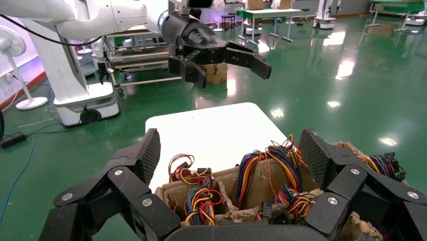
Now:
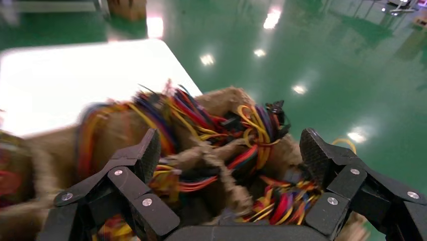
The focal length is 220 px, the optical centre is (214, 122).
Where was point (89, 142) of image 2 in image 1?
[246, 180]
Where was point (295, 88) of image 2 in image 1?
[385, 141]
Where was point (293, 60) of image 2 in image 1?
[376, 109]
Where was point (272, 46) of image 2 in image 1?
[349, 97]
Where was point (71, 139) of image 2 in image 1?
[235, 177]
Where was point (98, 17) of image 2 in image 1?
[187, 84]
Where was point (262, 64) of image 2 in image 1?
[339, 114]
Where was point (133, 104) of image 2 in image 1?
[271, 154]
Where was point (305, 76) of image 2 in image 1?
[396, 126]
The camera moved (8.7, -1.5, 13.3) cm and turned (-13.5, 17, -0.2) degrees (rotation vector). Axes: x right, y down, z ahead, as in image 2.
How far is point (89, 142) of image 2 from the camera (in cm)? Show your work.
Same point in image 1: (246, 180)
Lens distortion: small
With the camera's turn undone = (246, 180) rotated by (13.5, -17, 0.2) degrees = (180, 127)
Shift in x = 180 - 89 = 91 px
Pixels from centre = 180 - 214 = -34 px
Depth = (focal length * move right - pixels from centre * move ahead) / shift = (220 * 8.7 - (-34) * 13.3) / 91 = (1914 - (-452.2)) / 91 = 2366.2 / 91 = 26.0 cm
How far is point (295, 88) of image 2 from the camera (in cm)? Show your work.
Same point in image 1: (385, 141)
Lens distortion: small
With the camera's turn undone = (385, 141) rotated by (13.5, -17, 0.2) degrees = (298, 90)
Shift in x = 298 - 295 = 3 px, too small to triangulate
Depth ~ 187.6 cm
